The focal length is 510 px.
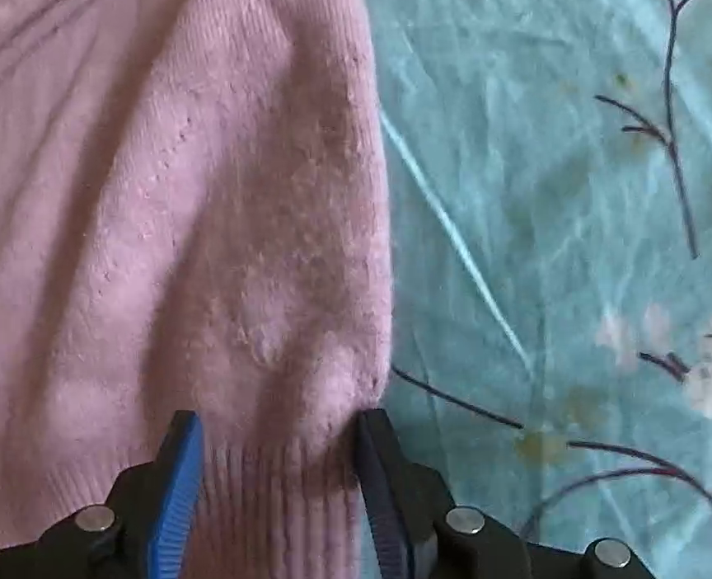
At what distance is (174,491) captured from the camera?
8.6cm

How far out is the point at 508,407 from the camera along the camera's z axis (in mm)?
102

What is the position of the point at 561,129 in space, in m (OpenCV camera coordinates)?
(0.048, -0.036, 0.106)

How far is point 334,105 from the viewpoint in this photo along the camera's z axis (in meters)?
0.131

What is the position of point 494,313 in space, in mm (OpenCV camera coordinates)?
(30, 5, 107)

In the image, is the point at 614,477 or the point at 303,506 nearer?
the point at 614,477

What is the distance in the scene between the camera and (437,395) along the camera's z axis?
0.111 meters

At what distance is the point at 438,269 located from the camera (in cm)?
11.6

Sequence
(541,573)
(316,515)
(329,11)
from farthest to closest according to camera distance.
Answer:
(329,11), (316,515), (541,573)

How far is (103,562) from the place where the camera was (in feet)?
0.215

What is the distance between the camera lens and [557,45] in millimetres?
110

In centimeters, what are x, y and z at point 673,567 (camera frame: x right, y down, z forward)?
(6.7, 5.4, 7.6)

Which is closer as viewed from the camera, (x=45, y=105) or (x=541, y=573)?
(x=541, y=573)

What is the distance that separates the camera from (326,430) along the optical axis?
0.369 feet

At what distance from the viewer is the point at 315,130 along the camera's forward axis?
13.3 centimetres

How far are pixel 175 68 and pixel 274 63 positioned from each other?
3.7 centimetres

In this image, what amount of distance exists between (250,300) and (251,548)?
6.6 cm

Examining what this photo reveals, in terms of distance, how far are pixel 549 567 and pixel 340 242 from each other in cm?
8.5

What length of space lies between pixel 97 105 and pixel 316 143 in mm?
144

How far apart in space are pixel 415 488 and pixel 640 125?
90 millimetres

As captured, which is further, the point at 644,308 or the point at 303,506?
the point at 303,506

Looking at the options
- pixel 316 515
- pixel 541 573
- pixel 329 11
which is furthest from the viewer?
pixel 329 11
